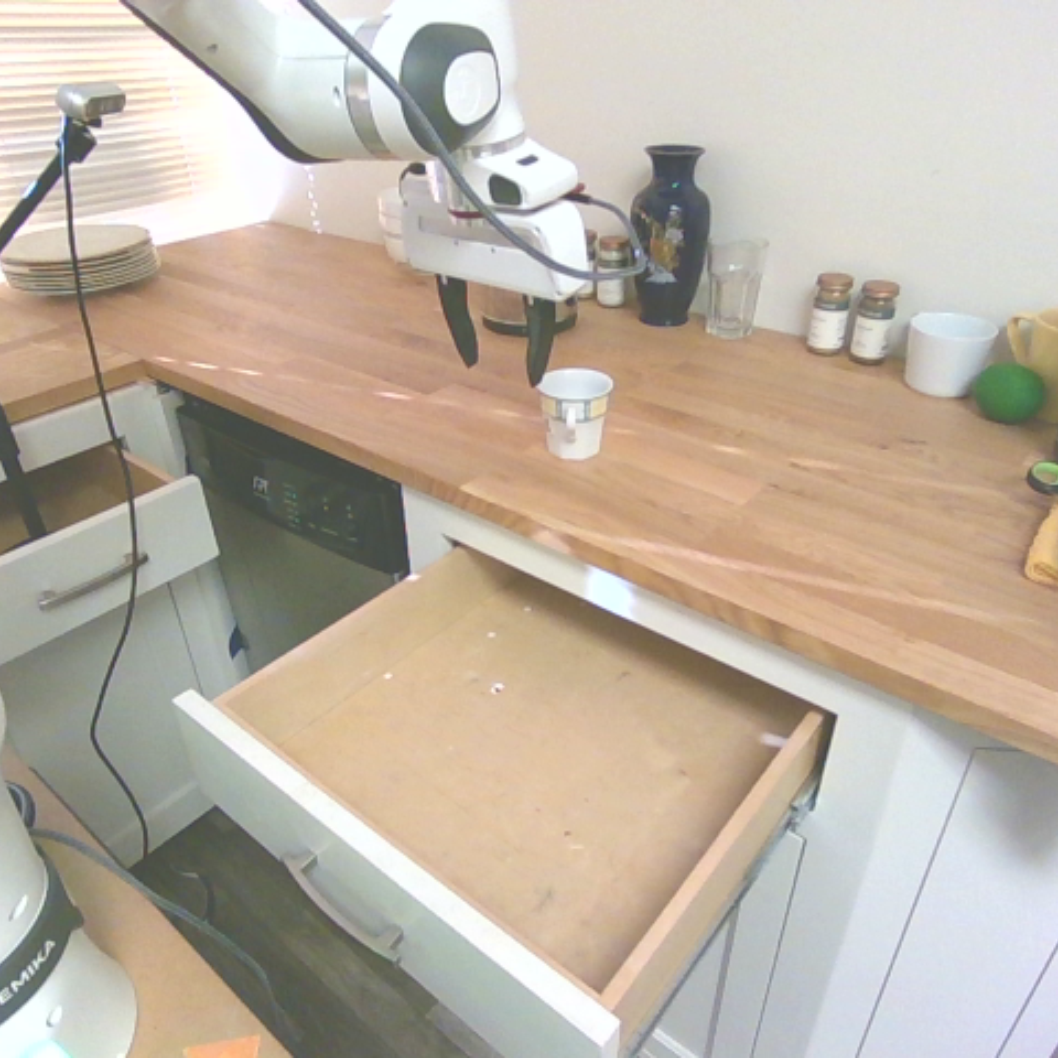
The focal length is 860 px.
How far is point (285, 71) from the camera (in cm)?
61.8
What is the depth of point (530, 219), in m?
0.695
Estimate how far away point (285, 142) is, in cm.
65.5
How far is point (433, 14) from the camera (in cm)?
59.9
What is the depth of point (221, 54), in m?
0.571
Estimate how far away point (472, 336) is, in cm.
85.8
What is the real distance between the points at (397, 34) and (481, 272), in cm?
22.4
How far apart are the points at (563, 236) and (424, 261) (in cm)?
17.2
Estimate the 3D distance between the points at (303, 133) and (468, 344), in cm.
26.7
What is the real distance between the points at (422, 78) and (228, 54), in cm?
12.9
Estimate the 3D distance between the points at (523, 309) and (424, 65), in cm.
23.7
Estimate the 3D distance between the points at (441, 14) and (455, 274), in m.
0.234
